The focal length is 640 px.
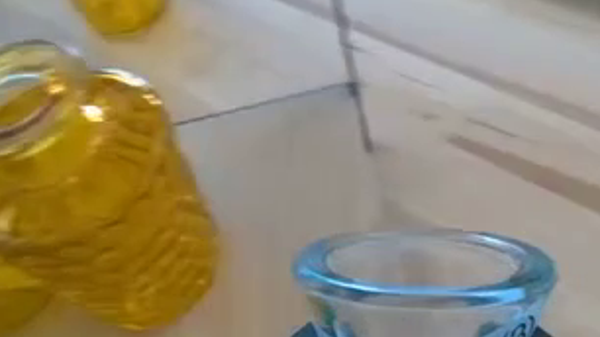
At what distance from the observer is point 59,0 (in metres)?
0.471

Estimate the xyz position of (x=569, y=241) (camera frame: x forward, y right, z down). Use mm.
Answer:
(278, 122, 33)

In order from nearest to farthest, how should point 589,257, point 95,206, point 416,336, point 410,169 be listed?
point 416,336
point 95,206
point 589,257
point 410,169

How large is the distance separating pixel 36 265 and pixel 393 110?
0.206 m

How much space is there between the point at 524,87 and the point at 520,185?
0.063 metres

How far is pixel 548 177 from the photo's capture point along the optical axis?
0.300 metres

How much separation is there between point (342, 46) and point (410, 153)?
3.61 inches

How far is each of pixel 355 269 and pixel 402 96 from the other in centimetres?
26.1

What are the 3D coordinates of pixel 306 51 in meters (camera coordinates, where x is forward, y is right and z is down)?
(0.387, 0.005, -0.068)

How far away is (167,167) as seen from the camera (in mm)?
208

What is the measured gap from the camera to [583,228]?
28.0 cm

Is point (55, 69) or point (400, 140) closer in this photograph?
point (55, 69)

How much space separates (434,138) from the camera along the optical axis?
0.329 metres

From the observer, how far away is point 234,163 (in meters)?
0.288

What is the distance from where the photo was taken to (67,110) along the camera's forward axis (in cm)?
18.5

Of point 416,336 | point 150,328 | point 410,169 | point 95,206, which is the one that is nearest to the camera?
point 416,336

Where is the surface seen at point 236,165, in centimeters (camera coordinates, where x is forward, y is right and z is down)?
(28.7, -2.8, -0.1)

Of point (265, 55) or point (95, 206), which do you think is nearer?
point (95, 206)

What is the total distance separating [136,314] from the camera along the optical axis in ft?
0.774

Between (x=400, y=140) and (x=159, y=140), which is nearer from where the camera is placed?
(x=159, y=140)

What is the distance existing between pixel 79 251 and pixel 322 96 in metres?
0.196

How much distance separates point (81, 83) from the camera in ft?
0.634

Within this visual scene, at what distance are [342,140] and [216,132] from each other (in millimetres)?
60
